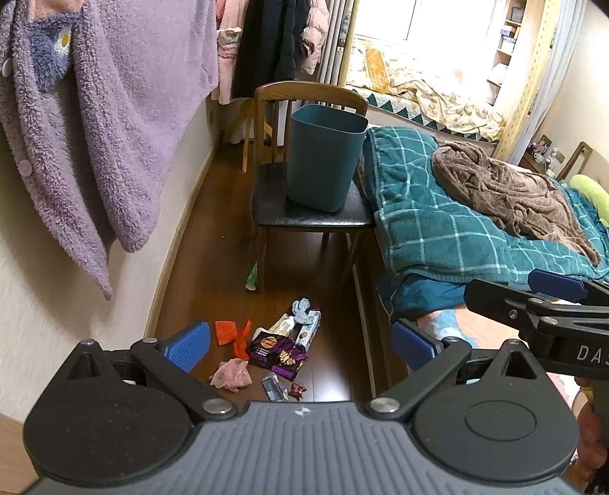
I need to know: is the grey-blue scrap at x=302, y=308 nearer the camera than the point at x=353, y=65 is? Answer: yes
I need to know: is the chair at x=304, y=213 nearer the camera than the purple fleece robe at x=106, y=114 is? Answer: no
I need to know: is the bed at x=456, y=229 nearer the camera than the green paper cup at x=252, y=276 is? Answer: yes
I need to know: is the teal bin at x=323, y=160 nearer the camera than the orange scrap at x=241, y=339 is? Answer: yes
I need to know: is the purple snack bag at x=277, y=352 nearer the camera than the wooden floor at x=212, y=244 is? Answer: yes
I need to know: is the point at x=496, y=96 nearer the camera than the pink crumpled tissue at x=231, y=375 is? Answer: no
